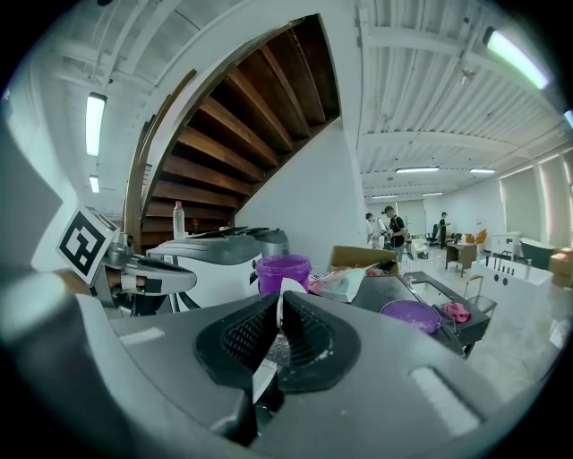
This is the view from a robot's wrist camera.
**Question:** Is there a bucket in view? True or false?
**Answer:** True.

